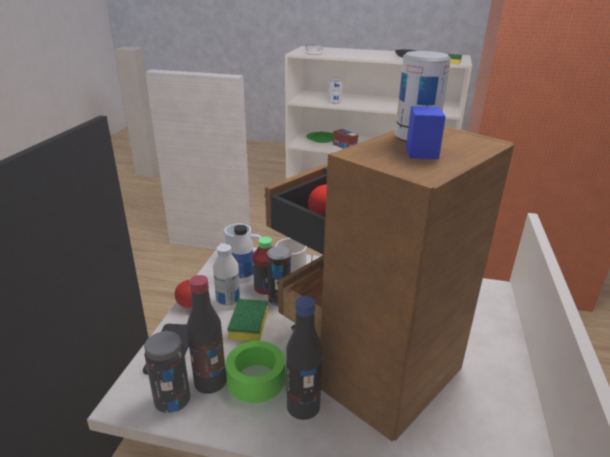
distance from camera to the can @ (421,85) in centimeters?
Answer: 66.6 centimetres
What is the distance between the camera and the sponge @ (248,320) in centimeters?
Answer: 100.9 centimetres
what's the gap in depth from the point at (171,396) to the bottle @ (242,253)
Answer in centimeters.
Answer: 32.3 centimetres
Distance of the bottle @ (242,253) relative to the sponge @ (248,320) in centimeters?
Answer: 18.5 centimetres
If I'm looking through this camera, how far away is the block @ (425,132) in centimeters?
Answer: 63.9 centimetres
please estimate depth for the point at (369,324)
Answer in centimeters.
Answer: 73.0 centimetres
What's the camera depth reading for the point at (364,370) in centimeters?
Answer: 77.6 centimetres
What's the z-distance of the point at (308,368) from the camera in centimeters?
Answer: 76.9 centimetres
